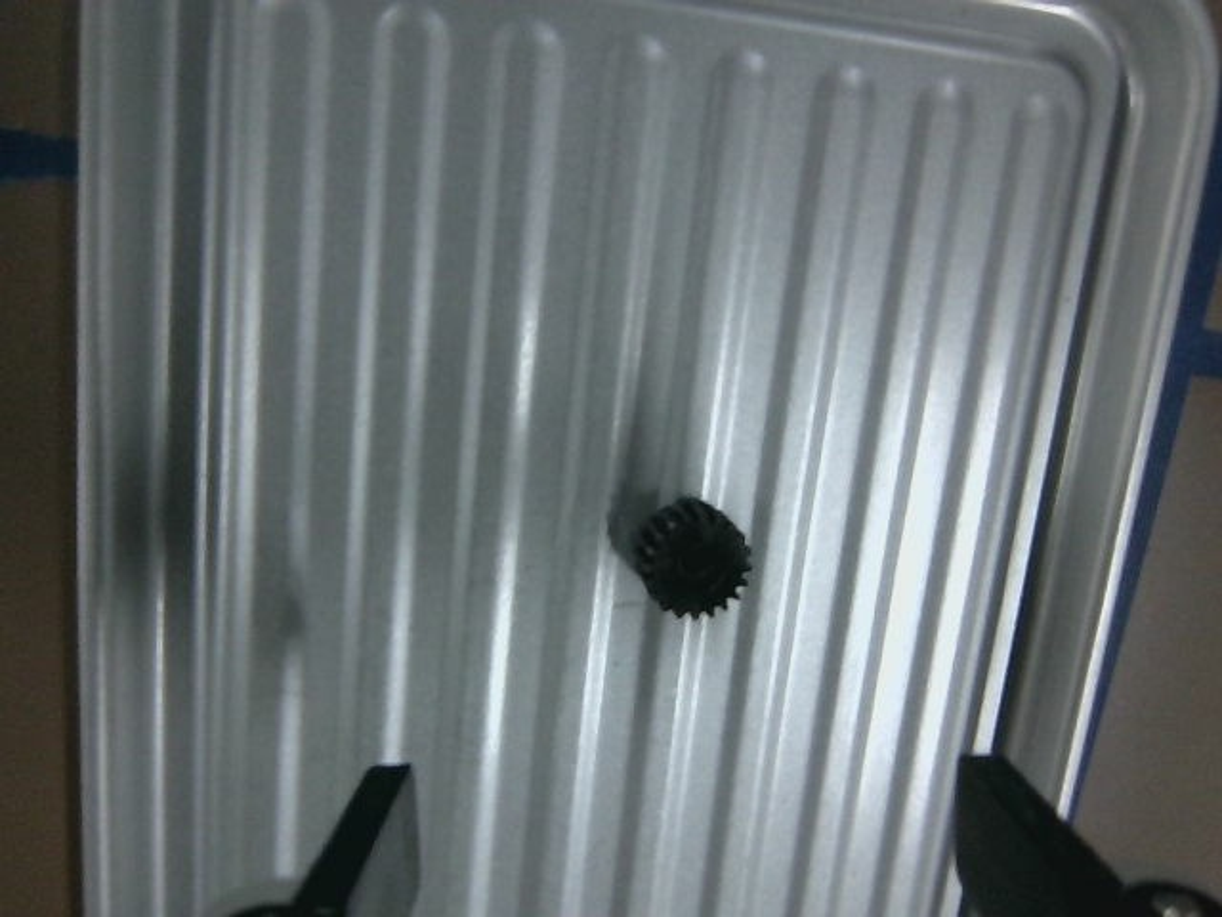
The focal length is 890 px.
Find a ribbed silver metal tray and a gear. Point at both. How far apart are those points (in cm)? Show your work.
Ribbed silver metal tray: at (455, 281), depth ≈ 16.5 cm
Gear: at (690, 553), depth ≈ 17.0 cm
Difference in the image plane ≈ 6.7 cm
Depth difference = 17.0 - 16.5 = 0.5 cm
Straight-line distance = √(difference in the image plane² + depth difference²) = √(6.7² + 0.5²) = 6.7 cm
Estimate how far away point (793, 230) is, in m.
0.172
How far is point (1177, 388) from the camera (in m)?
0.187
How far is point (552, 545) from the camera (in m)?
0.178
